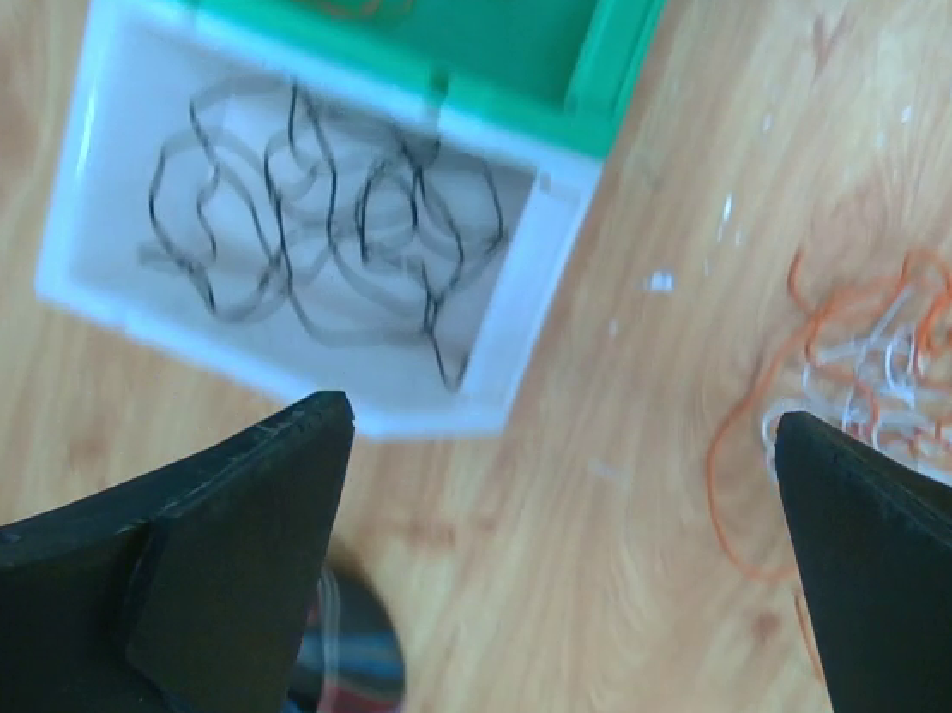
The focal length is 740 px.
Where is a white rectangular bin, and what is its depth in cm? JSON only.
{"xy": [536, 300], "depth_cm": 29.7}
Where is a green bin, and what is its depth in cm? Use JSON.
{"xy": [630, 26], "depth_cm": 26.8}
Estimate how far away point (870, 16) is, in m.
0.291
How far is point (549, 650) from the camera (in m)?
0.370
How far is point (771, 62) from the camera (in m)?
0.299
